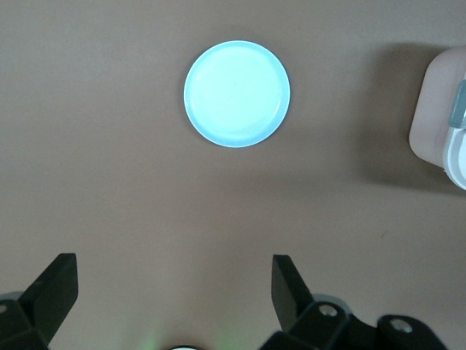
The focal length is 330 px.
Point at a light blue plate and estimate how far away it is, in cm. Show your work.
Location: (237, 85)
Endpoints: (184, 94), (290, 94)
Apparent size = 290 - 184 = 106 px
True size ≈ 18.6 cm
Distance = focal length × true size / apparent size = 330 × 18.6 / 106 = 57.9 cm
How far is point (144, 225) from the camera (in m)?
0.653
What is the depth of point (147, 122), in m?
0.616
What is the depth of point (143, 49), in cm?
59.3
